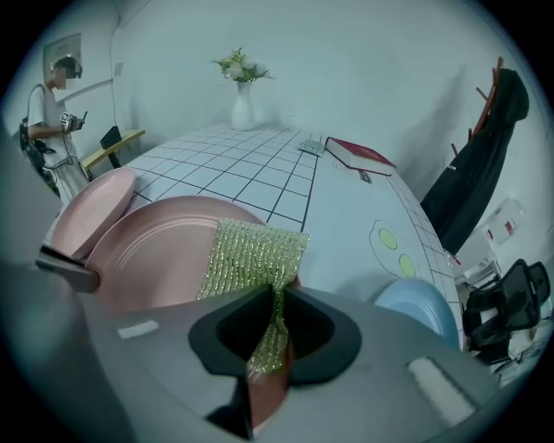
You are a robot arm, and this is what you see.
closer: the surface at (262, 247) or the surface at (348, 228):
surface at (262, 247)
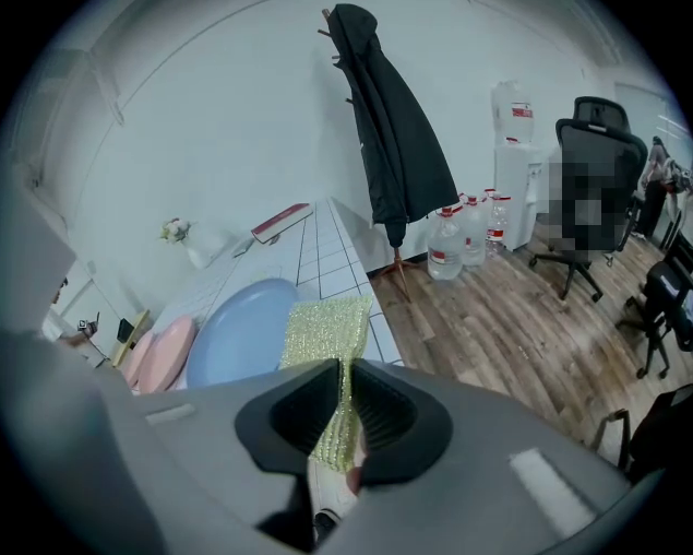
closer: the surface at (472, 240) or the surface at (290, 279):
surface at (290, 279)
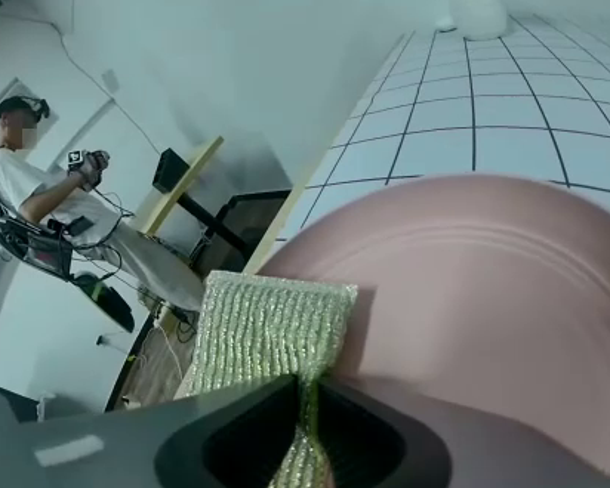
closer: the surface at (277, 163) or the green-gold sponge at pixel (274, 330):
green-gold sponge at pixel (274, 330)
